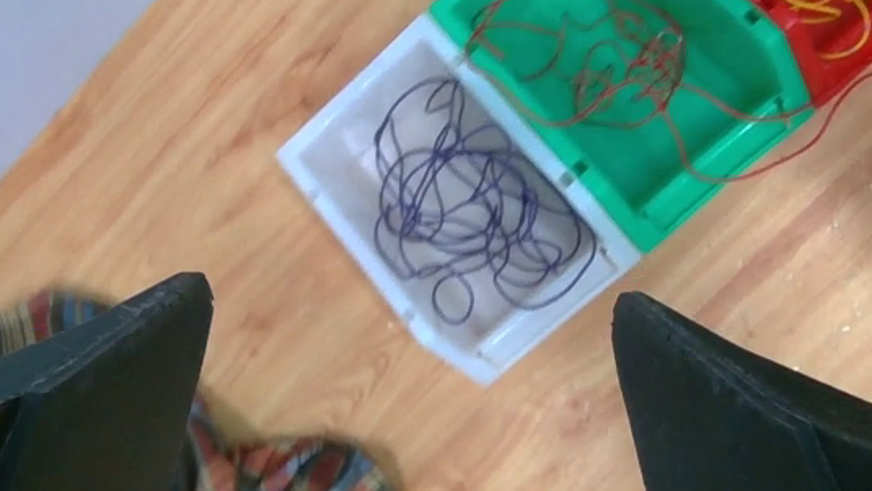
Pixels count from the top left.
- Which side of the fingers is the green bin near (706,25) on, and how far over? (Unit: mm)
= 158 to the right
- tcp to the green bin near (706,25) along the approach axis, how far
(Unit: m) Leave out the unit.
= 0.246
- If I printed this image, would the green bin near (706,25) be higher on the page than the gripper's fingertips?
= yes
